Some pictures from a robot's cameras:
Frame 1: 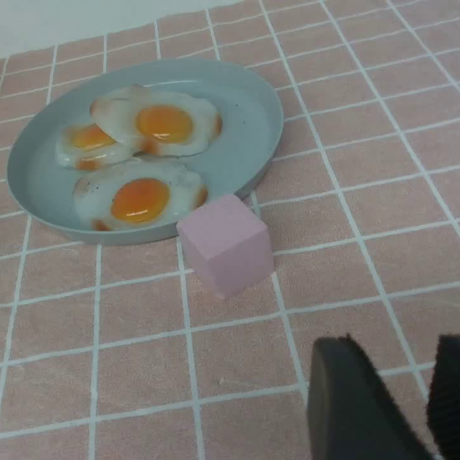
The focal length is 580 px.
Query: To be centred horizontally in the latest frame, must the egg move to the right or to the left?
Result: Right.
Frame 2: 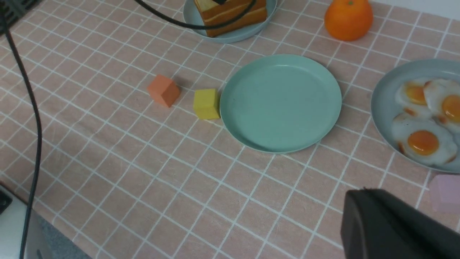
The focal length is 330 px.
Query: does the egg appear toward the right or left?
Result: Right.
